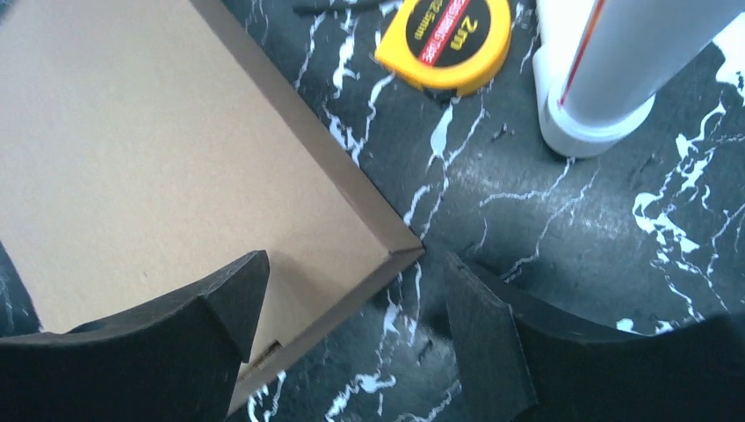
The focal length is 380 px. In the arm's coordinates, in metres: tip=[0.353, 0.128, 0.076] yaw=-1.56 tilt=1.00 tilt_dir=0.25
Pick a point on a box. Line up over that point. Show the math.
Box: pixel (177, 167)
Spot straight below the gripper: (353, 260)
Gap right in the image ≈ -0.089 m
Gap up in the image ≈ 0.043 m
Image right, in the arm's axes = (cos(yaw), sin(yaw)) = (cos(-1.56), sin(-1.56)) = (0.011, -1.000)
Image up, in the arm's axes = (-sin(yaw), cos(yaw)) = (1.000, 0.011)
Move = gap right * image right + gap up * image up = -0.089 * (0.011, -1.000) + 0.043 * (1.000, 0.011) = (0.042, 0.089) m
Goal = tip + move = (0.353, 0.128) + (0.042, 0.089) = (0.395, 0.217) m
Distance to move = sqrt(0.042^2 + 0.089^2) = 0.098 m
Lined up already (within 0.02 m)? 0.098 >= 0.02, so no
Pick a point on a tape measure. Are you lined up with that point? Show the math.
Tape measure: pixel (443, 46)
Spot straight below the gripper: (353, 260)
Gap right in the image ≈ 0.032 m
Gap up in the image ≈ 0.100 m
Image right, in the arm's axes = (cos(yaw), sin(yaw)) = (cos(-1.56), sin(-1.56)) = (0.011, -1.000)
Image up, in the arm's axes = (-sin(yaw), cos(yaw)) = (1.000, 0.011)
Move = gap right * image right + gap up * image up = 0.032 * (0.011, -1.000) + 0.100 * (1.000, 0.011) = (0.100, -0.031) m
Goal = tip + move = (0.353, 0.128) + (0.100, -0.031) = (0.453, 0.097) m
Distance to move = sqrt(0.100^2 + (-0.031)^2) = 0.105 m
Lined up (within 0.02 m)? 0.105 >= 0.02, so no
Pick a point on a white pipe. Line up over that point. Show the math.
White pipe: pixel (603, 66)
Spot straight below the gripper: (353, 260)
Gap right in the image ≈ 0.081 m
Gap up in the image ≈ 0.049 m
Image right, in the arm's axes = (cos(yaw), sin(yaw)) = (cos(-1.56), sin(-1.56)) = (0.011, -1.000)
Image up, in the arm's axes = (-sin(yaw), cos(yaw)) = (1.000, 0.011)
Move = gap right * image right + gap up * image up = 0.081 * (0.011, -1.000) + 0.049 * (1.000, 0.011) = (0.050, -0.080) m
Goal = tip + move = (0.353, 0.128) + (0.050, -0.080) = (0.403, 0.048) m
Distance to move = sqrt(0.050^2 + (-0.080)^2) = 0.094 m
Lined up already (within 0.02 m)? 0.094 >= 0.02, so no
